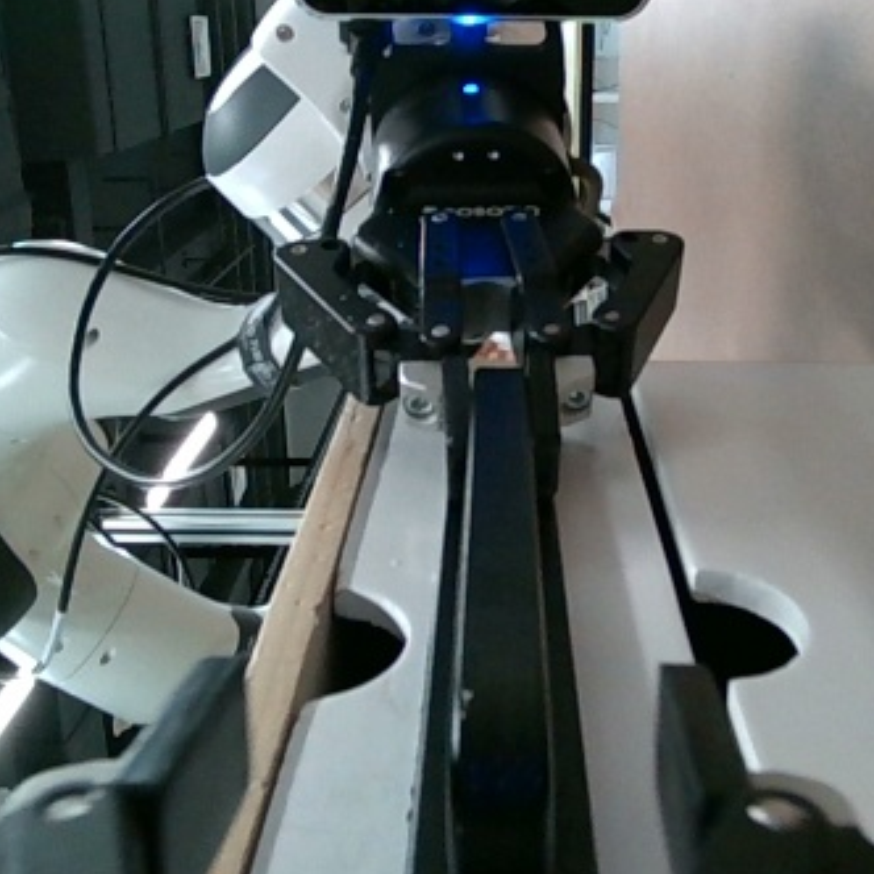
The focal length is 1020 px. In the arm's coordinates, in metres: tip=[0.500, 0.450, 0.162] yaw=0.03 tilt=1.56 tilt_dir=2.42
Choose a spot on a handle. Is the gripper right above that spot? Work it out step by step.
Handle: pixel (501, 677)
Where the gripper would land: right of the picture
Gap right in the picture ≈ 0.024 m (measured parallel to the ground, though from here the point appears left of the landing spot)
Gap up in the picture ≈ -0.003 m
Picture right, in the arm's axes = (cos(yaw), sin(yaw)) = (cos(0.03), sin(0.03)) = (1.000, 0.030)
Picture up, in the arm's axes = (-sin(yaw), cos(yaw)) = (-0.030, 1.000)
Move = gap right * picture right + gap up * picture up = 0.024 * (1.000, 0.030) + (-0.003) * (-0.030, 1.000) = (0.024, -0.002) m
New position = tip + move = (0.500, 0.450) + (0.024, -0.002) = (0.524, 0.448) m
Distance to move = sqrt(0.024^2 + (-0.002)^2) = 0.024 m
Lined up (within 0.02 m)? 0.024 >= 0.02, so no
